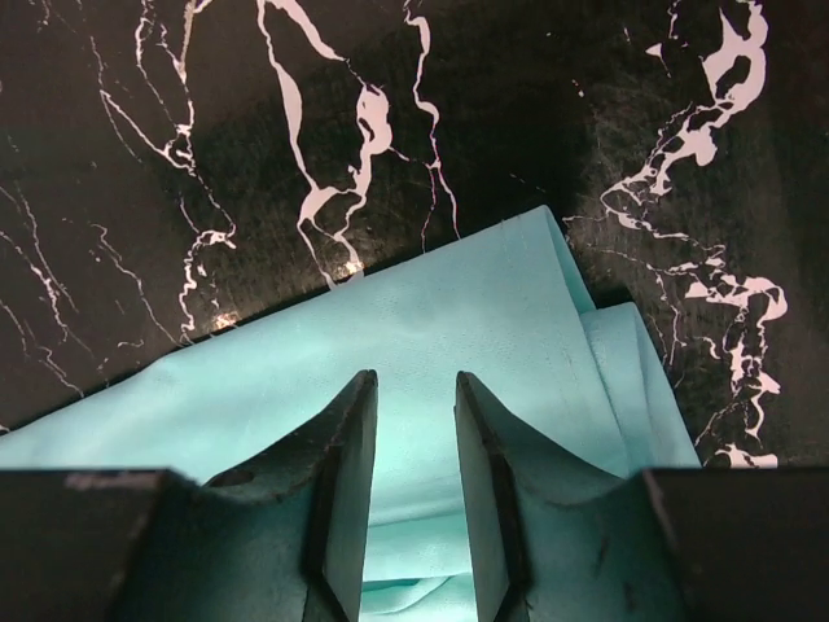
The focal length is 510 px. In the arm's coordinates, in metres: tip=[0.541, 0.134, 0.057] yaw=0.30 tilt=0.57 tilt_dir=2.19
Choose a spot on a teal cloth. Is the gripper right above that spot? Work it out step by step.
Teal cloth: at (494, 305)
Going straight down, the gripper lands at: (433, 341)
Offset right in the image: about 0.020 m
Offset up in the image: about 0.014 m
Image right, in the arm's axes = (cos(yaw), sin(yaw)) = (cos(0.30), sin(0.30)) = (0.955, 0.296)
Image up, in the arm's axes = (-sin(yaw), cos(yaw)) = (-0.296, 0.955)
Move = offset right * image right + offset up * image up = 0.020 * (0.955, 0.296) + 0.014 * (-0.296, 0.955) = (0.015, 0.019) m
Goal = tip + move = (0.541, 0.134) + (0.015, 0.019) = (0.556, 0.153) m
Distance to move = sqrt(0.015^2 + 0.019^2) = 0.024 m
Lined up (within 0.02 m)? 0.024 >= 0.02, so no
